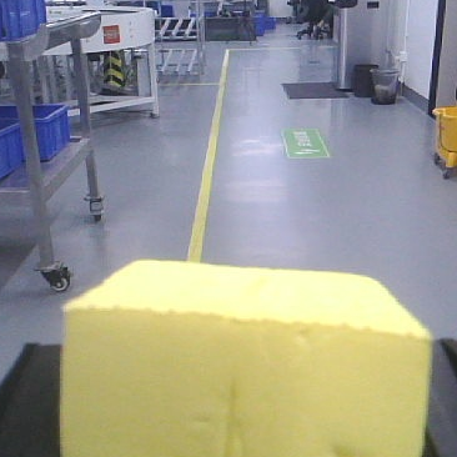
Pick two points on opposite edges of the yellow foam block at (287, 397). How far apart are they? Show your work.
True size: about 5.3 cm
Endpoints: (60, 397), (427, 397)
Size in pixels = 427 - 60 = 367 px
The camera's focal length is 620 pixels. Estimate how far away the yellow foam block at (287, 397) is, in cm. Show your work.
Distance from the camera = focal length * true size / size in pixels = 620 * 5.3 / 367 = 9.0 cm
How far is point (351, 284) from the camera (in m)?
0.10
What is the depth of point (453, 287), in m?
2.18
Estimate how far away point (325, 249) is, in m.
2.50
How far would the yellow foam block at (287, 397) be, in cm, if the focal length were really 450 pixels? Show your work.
Distance from the camera = focal length * true size / size in pixels = 450 * 5.3 / 367 = 6.5 cm
